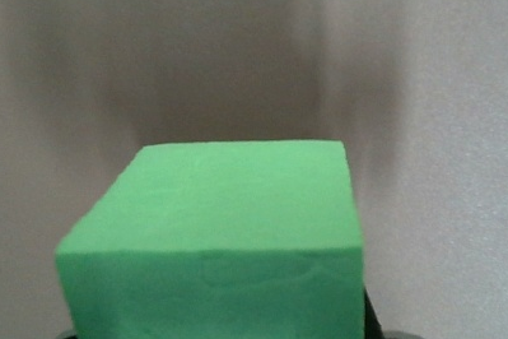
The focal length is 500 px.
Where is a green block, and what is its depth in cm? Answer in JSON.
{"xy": [210, 273], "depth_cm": 9.3}
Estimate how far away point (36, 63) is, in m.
0.195
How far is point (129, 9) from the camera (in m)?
0.182
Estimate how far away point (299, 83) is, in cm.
17.8
